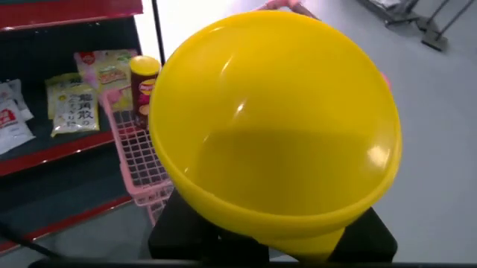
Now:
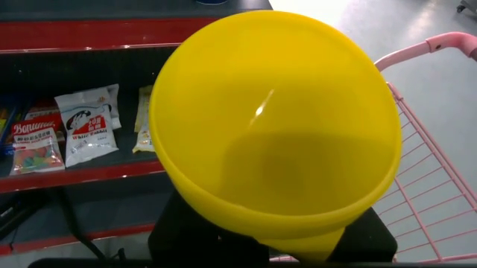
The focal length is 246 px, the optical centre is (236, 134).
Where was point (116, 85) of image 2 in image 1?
[17, 81]
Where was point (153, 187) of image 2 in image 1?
[86, 175]
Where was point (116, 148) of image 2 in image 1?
[33, 136]
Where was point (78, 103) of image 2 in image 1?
out of view
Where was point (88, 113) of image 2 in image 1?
out of view
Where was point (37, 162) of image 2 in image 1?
out of view
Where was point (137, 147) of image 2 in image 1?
[55, 131]
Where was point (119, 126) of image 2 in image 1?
[31, 116]
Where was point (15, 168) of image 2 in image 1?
out of view
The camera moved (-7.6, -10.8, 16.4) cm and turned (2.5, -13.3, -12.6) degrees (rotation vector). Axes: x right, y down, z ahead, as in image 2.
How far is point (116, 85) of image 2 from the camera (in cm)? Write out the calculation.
Match in image 1: (17, 81)
Lens distortion: small
Without the rotation = (17, 81) rotated by (-2.5, 13.3, 12.6) degrees = (117, 65)
Disparity in y = 65 − 85 = -20 px
Pixels from centre = 65 − 134 = -69 px
Depth = (focal length × move down − pixels from centre × move ahead) ÷ disparity = (246 × (-10.8) − (-69) × 16.4) ÷ (-20) = (-2656.8 − (-1131.6)) ÷ (-20) = -1525.2 ÷ (-20) = 76.3 cm
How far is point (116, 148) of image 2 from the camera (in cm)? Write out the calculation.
Match in image 1: (33, 136)
Lens distortion: small
Without the rotation = (33, 136) rotated by (-2.5, 13.3, 12.6) degrees = (117, 113)
Disparity in y = 113 − 148 = -35 px
Pixels from centre = 113 − 134 = -21 px
Depth = (focal length × move down − pixels from centre × move ahead) ÷ disparity = (246 × (-10.8) − (-21) × 16.4) ÷ (-35) = (-2656.8 − (-344.4)) ÷ (-35) = -2312.4 ÷ (-35) = 66.1 cm
